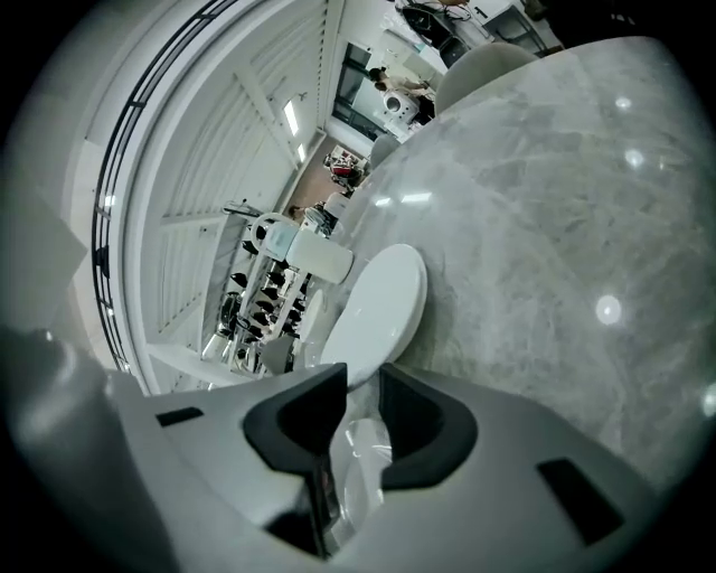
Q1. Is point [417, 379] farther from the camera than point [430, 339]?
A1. no

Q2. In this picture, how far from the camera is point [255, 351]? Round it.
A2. 6 feet, roughly.

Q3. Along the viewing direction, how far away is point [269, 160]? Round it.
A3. Somewhere near 10 feet.

